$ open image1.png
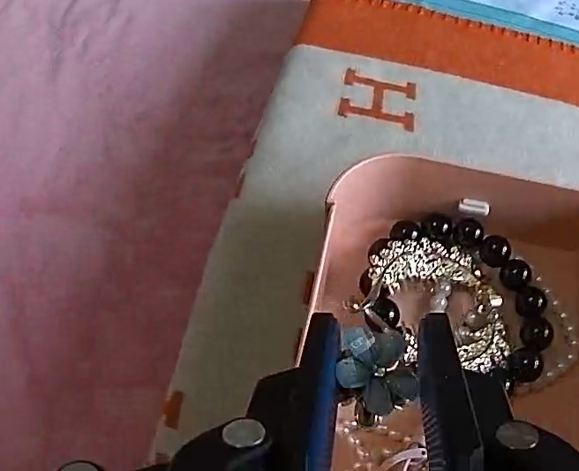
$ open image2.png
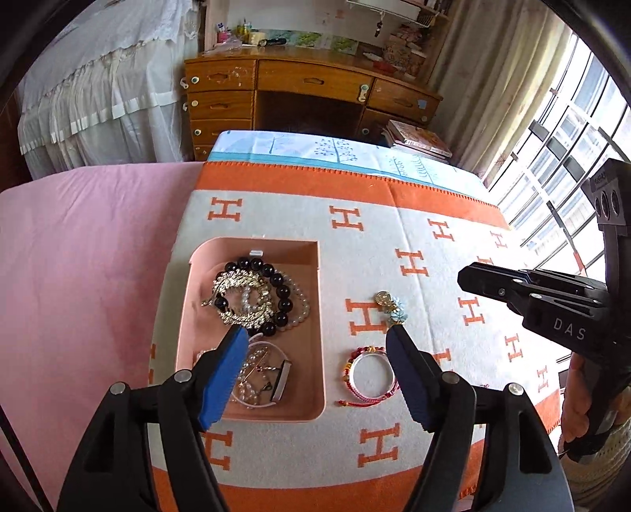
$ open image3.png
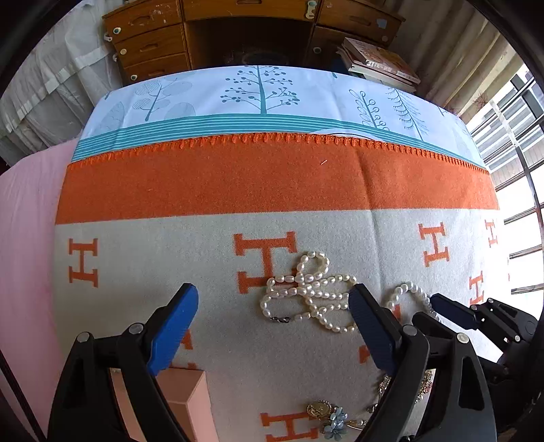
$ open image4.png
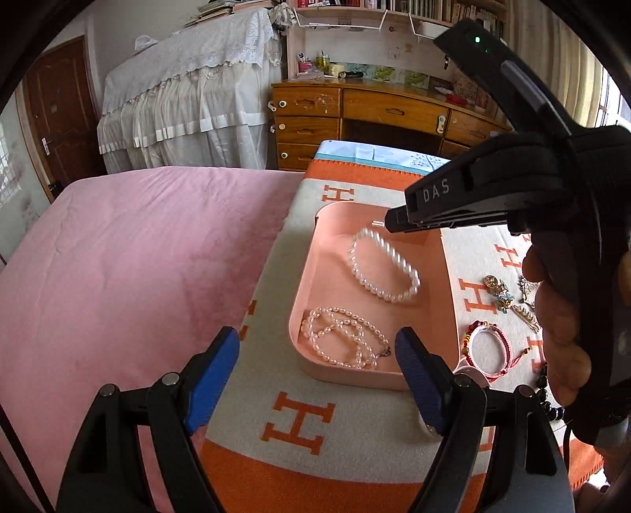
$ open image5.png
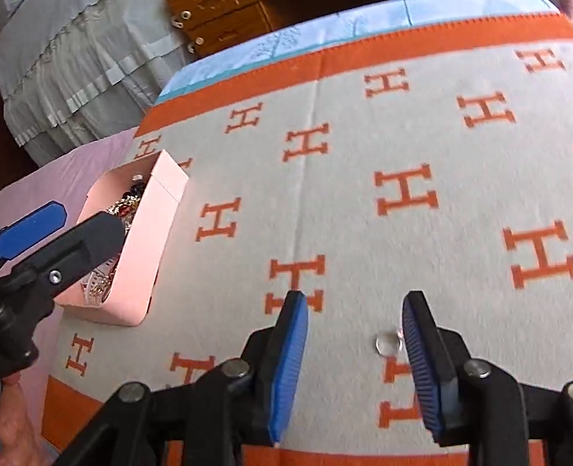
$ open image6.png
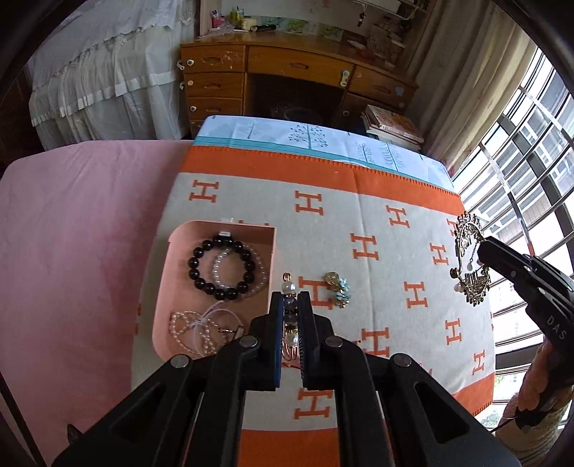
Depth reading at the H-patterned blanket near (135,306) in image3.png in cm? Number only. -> 13.2
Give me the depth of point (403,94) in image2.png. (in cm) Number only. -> 82.8
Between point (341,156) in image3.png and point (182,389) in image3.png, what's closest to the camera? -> point (182,389) in image3.png
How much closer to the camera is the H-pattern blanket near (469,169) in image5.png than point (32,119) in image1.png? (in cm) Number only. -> 24.4
